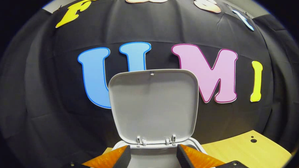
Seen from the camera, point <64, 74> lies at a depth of 17.0 inches.
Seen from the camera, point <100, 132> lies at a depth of 18.2 inches.
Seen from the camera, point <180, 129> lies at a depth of 8.7 inches.
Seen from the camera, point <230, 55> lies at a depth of 16.3 inches.
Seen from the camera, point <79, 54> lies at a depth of 16.7 inches.
